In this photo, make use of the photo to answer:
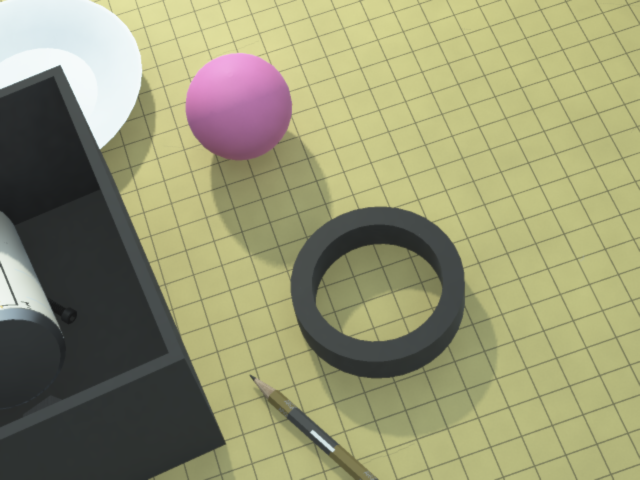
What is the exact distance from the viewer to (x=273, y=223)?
760 millimetres

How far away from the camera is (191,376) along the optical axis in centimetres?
60.7

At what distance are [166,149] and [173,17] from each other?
0.110m

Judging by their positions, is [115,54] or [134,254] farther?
[115,54]

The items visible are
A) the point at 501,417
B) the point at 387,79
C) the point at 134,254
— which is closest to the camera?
the point at 134,254

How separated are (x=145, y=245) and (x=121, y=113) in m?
0.092

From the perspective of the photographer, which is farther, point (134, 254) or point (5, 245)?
point (5, 245)

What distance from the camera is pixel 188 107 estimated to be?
752 millimetres

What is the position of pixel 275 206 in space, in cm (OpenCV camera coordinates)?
(-2.8, -2.1, 76.6)

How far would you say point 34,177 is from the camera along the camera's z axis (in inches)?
29.36

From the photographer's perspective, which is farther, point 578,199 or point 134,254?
point 578,199

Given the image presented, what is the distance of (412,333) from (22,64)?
344 millimetres

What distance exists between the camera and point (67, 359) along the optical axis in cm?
72.5

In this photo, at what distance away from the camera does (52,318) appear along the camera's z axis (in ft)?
2.139

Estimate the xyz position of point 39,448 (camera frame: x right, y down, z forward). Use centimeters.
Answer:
(-13.8, 10.2, 60.1)

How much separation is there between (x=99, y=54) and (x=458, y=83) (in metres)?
0.243

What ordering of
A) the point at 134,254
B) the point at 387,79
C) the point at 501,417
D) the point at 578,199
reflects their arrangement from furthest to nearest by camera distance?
the point at 387,79, the point at 578,199, the point at 501,417, the point at 134,254

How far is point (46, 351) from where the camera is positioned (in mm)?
652

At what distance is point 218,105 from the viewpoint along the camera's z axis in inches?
28.90

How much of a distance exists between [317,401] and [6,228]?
0.679ft

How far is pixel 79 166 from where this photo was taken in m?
0.755

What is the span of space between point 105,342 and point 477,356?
0.220 metres

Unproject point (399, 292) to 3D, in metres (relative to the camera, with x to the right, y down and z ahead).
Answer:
(0.047, 0.031, 0.728)
